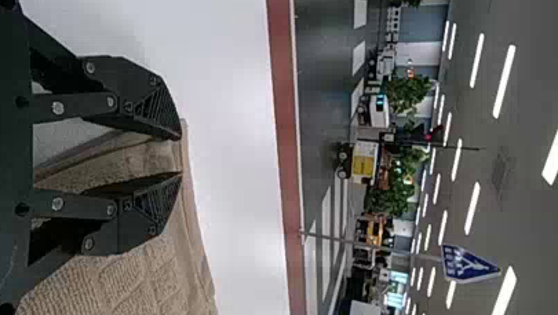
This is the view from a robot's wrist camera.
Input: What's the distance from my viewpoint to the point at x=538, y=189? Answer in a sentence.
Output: I'd say 3.61 m.
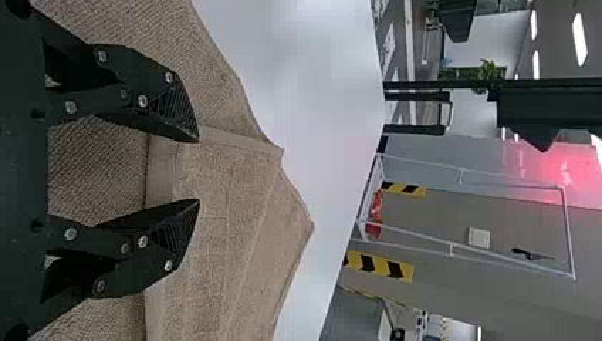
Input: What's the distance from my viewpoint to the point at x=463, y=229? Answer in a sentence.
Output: I'd say 2.04 m.
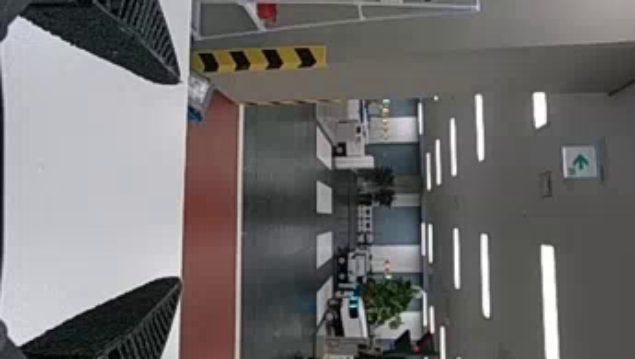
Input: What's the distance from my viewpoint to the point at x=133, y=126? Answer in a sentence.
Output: I'd say 0.48 m.
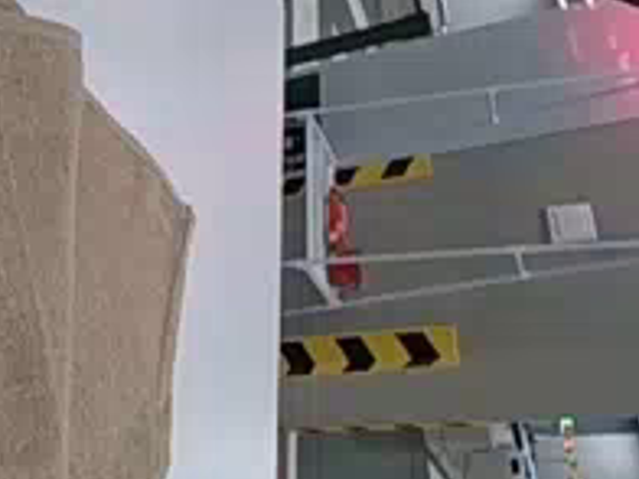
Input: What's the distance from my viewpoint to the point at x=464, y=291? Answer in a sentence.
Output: I'd say 2.21 m.
